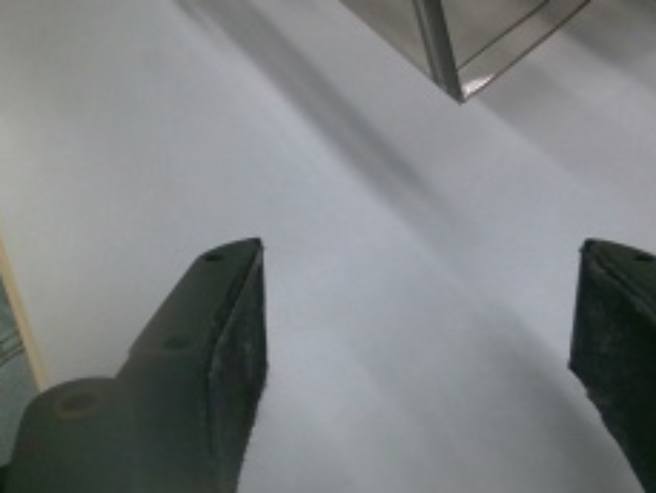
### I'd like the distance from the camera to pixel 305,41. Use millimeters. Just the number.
188

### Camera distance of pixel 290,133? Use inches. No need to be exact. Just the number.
7

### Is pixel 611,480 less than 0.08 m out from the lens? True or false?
false

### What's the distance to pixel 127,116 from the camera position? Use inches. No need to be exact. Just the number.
8

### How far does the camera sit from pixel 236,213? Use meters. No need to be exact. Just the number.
0.16

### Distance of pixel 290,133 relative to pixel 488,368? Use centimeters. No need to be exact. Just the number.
8

